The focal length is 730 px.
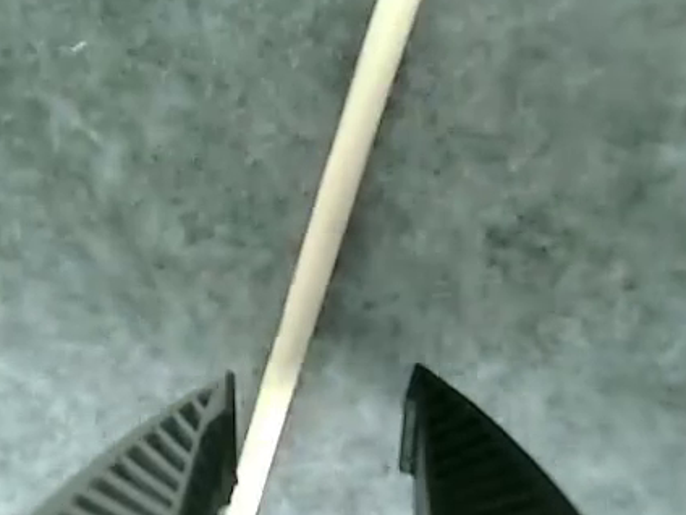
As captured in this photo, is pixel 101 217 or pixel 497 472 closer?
pixel 497 472

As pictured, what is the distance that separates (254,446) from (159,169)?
0.212 ft

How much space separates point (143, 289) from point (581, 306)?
0.094 m

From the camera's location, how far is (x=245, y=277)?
0.162 metres

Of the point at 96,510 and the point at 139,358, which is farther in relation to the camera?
the point at 139,358

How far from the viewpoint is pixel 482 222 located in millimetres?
144

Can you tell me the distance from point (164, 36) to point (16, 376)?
0.090 m

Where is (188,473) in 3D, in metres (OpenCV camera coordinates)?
(-0.021, 0.030, 0.101)

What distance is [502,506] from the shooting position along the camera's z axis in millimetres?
95

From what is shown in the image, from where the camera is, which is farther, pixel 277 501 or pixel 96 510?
pixel 277 501

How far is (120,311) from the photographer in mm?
168

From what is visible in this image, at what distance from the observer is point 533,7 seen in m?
0.132

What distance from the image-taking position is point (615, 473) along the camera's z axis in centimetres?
15.7

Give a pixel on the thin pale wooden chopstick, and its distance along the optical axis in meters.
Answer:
[340, 204], 0.147 meters

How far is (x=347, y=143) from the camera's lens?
0.144 meters

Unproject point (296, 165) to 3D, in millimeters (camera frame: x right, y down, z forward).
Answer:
(-10, -19, 153)

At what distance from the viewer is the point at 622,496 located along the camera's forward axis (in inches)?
6.23

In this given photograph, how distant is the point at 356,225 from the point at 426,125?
2.4cm
